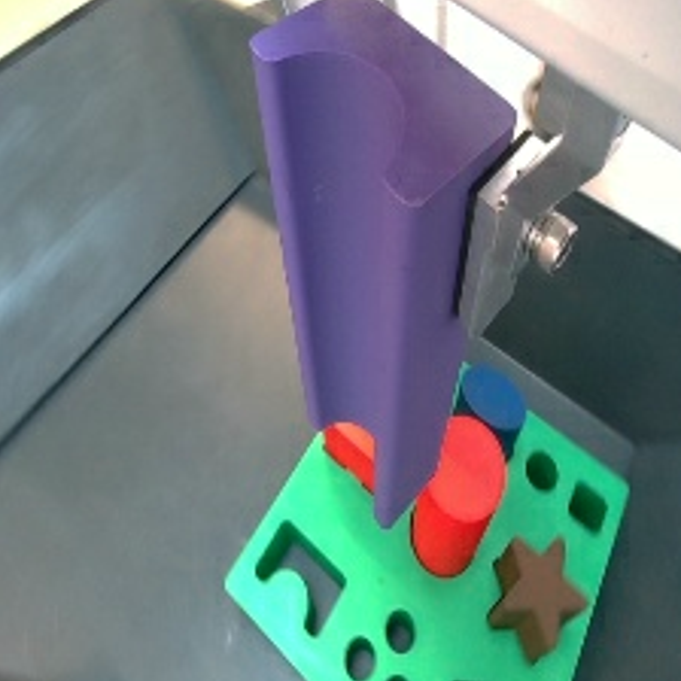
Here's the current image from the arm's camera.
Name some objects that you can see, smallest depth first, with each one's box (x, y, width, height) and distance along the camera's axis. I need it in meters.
1. red cylinder: [410, 417, 98, 161]; 0.271 m
2. brown star block: [489, 538, 98, 125]; 0.297 m
3. red block: [325, 423, 49, 70]; 0.352 m
4. blue cylinder: [456, 365, 70, 94]; 0.361 m

